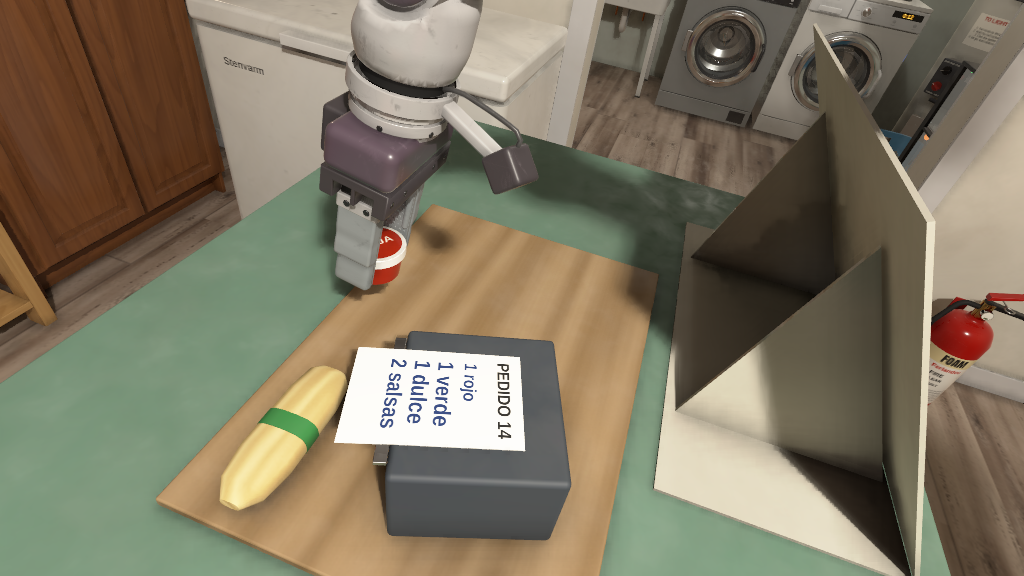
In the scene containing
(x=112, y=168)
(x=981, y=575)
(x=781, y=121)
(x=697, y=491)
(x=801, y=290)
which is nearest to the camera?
(x=697, y=491)

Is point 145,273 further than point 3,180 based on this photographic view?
Yes

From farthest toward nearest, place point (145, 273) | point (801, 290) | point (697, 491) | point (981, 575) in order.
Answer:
1. point (145, 273)
2. point (981, 575)
3. point (801, 290)
4. point (697, 491)

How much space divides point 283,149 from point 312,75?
254 millimetres

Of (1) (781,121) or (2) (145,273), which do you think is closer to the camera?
(2) (145,273)

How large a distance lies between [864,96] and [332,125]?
364.5 cm

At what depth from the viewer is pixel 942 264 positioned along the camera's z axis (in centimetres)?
164.1

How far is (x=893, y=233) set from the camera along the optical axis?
29.9 centimetres

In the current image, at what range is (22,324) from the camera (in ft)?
4.875

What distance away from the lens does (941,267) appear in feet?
5.403

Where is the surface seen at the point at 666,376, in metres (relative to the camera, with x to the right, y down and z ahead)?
(0.148, 0.085, 0.500)

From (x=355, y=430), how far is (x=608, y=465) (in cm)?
20.0

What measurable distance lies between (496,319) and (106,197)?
1664 millimetres

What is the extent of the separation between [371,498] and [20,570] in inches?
7.96

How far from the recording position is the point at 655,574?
1.179 ft

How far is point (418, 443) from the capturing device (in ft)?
1.034

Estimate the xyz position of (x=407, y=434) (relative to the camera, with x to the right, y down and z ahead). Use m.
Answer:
(-0.064, 0.089, 0.319)

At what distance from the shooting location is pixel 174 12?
1.617 m

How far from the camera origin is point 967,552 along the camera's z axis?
1354mm

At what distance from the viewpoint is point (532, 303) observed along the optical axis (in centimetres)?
54.0

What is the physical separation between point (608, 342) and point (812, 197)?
0.281m

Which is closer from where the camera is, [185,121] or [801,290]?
[801,290]

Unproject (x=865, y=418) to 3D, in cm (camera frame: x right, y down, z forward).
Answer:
(27.4, 10.1, 40.6)
